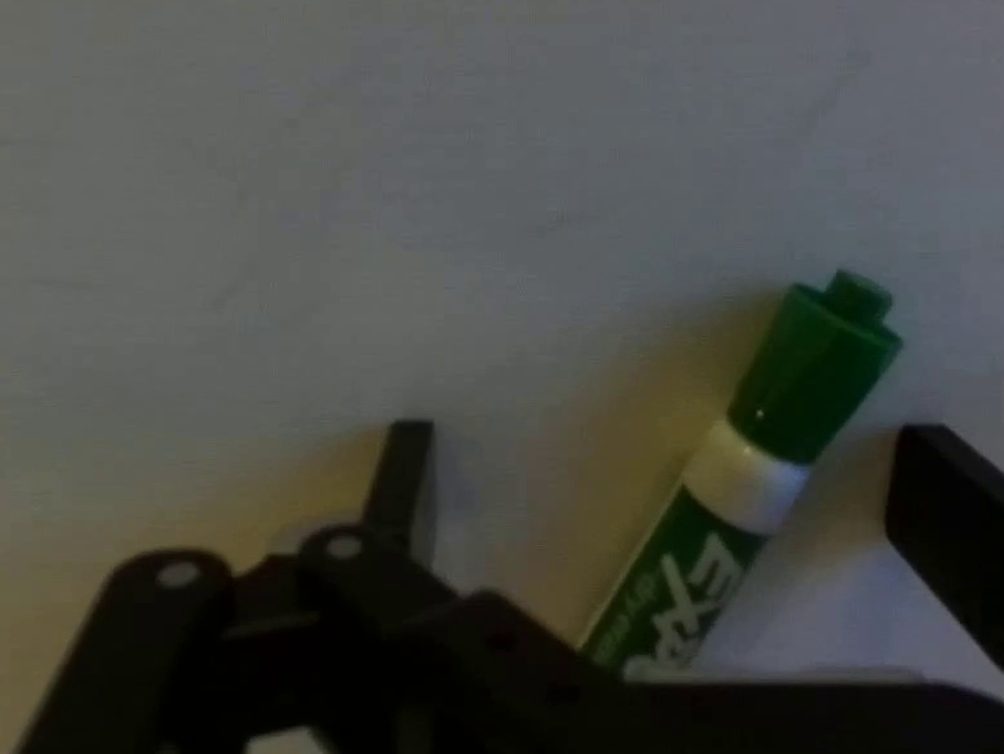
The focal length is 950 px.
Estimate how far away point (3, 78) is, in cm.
13.8
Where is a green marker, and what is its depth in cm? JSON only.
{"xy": [826, 354], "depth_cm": 14.1}
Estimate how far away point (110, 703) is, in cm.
9.0
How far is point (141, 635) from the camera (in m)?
0.10
